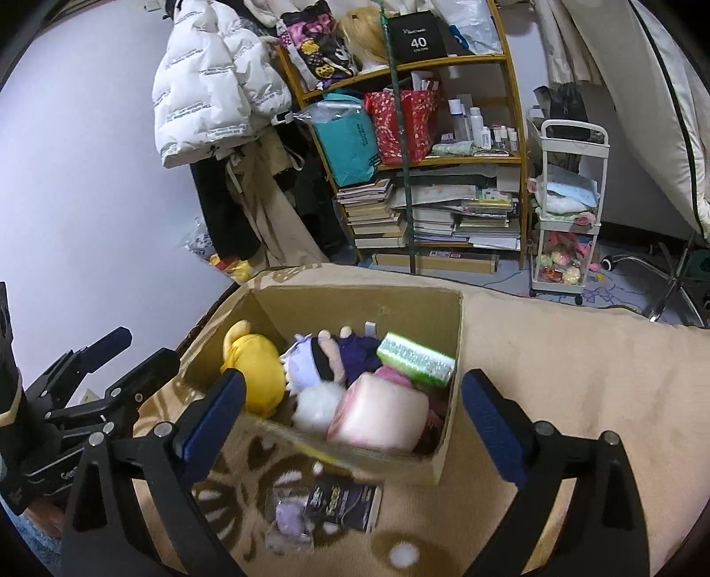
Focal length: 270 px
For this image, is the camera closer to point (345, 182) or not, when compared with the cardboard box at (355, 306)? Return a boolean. False
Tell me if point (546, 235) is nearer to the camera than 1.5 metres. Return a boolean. True
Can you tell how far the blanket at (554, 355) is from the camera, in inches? 9.7 inches.
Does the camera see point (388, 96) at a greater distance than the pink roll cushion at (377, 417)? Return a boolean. True
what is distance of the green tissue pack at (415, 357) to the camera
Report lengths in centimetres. 23.7 centimetres.
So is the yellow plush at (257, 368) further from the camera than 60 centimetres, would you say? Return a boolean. False
